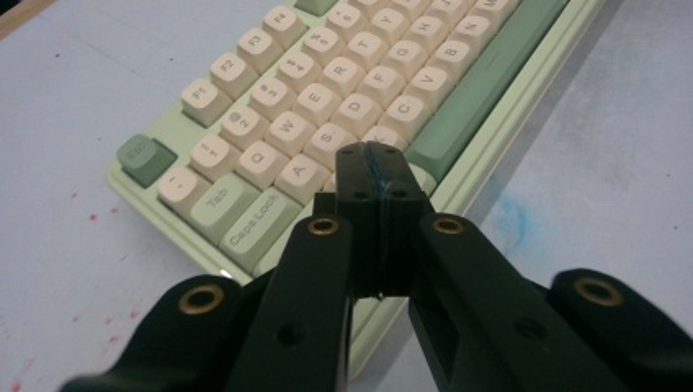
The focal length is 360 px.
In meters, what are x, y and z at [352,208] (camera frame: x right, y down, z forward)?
(0.001, 0.003, 0.084)

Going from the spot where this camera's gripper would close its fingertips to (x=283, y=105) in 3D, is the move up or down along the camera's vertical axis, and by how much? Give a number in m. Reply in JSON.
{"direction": "up", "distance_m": 0.036}

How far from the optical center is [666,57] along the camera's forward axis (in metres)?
0.17

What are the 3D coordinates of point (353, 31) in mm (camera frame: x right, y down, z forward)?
(3, -81, 174)

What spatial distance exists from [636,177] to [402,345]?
119 millimetres

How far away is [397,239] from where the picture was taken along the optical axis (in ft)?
0.28

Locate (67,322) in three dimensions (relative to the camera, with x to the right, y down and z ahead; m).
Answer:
(-0.128, 0.058, 0.161)

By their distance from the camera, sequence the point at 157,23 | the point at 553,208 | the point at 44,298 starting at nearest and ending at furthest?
the point at 553,208
the point at 44,298
the point at 157,23

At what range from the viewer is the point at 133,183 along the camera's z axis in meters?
0.16

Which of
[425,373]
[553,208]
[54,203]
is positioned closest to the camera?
[425,373]

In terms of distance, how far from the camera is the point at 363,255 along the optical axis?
0.286 feet

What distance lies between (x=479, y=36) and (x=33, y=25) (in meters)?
0.36

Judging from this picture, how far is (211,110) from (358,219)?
0.363ft

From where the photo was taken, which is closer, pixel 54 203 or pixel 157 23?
pixel 54 203

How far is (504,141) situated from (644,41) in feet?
0.34

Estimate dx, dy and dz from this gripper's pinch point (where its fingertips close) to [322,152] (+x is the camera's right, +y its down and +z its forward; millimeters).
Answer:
(-15, -13, 37)

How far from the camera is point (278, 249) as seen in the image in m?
0.13

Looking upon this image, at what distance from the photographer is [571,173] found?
0.15 meters

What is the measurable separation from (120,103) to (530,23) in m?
0.24

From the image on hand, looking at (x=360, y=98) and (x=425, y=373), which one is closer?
(x=425, y=373)

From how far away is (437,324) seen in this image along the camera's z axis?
0.251ft

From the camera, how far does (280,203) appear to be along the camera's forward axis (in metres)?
0.14

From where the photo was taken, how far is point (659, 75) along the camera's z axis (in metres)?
0.17

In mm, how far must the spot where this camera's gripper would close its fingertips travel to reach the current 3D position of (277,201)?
43

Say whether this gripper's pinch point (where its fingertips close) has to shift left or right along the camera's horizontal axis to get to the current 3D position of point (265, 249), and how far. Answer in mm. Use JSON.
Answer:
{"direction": "left", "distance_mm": 35}

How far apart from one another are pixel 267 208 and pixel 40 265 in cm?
13.7

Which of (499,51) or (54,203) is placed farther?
(54,203)
